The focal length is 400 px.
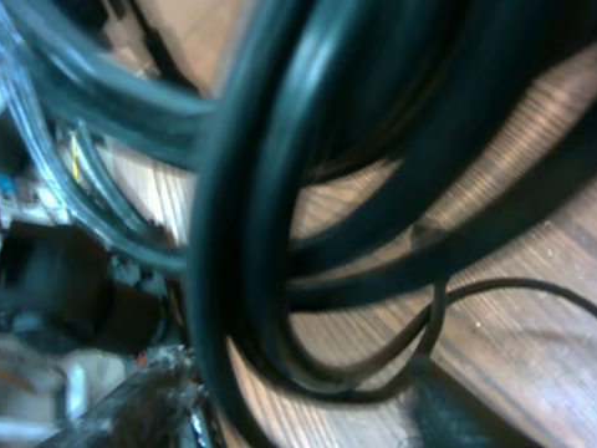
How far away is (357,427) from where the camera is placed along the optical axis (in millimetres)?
269

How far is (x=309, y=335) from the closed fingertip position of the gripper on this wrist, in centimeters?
23.3

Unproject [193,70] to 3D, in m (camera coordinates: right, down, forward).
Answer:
(-0.172, -0.252, 0.661)

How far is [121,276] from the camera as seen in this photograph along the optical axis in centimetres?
36.5

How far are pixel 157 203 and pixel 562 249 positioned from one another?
452mm

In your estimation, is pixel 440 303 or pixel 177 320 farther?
pixel 177 320

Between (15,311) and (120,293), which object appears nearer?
(15,311)

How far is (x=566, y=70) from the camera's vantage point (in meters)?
0.301

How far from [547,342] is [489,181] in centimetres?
12.0

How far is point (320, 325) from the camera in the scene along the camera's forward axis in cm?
32.0

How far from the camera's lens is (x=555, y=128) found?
0.285 m

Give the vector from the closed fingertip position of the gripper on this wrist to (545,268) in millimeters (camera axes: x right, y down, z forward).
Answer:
(154, -7, 155)

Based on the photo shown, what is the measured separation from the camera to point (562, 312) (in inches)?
9.21

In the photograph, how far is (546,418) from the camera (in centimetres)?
21.6

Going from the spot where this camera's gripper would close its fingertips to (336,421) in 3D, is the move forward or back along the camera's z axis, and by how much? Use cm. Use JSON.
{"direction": "forward", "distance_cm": 18.4}

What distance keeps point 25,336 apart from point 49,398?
137.5cm

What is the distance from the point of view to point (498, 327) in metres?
0.250

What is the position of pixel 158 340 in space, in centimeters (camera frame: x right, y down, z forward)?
(-12.6, 10.5, 36.6)

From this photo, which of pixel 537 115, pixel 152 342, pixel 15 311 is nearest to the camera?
pixel 15 311

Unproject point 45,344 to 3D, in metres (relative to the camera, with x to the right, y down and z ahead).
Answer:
(-0.183, 0.087, 0.293)

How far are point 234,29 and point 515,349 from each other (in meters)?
0.609

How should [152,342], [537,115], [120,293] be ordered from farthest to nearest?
[152,342]
[120,293]
[537,115]

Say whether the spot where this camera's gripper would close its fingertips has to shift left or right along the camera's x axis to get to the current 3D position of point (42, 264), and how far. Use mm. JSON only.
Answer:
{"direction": "left", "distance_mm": 180}

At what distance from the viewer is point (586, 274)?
23.6cm

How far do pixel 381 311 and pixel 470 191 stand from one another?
113 mm

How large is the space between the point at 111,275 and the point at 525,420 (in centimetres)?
30.5

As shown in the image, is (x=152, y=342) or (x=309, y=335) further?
(x=152, y=342)
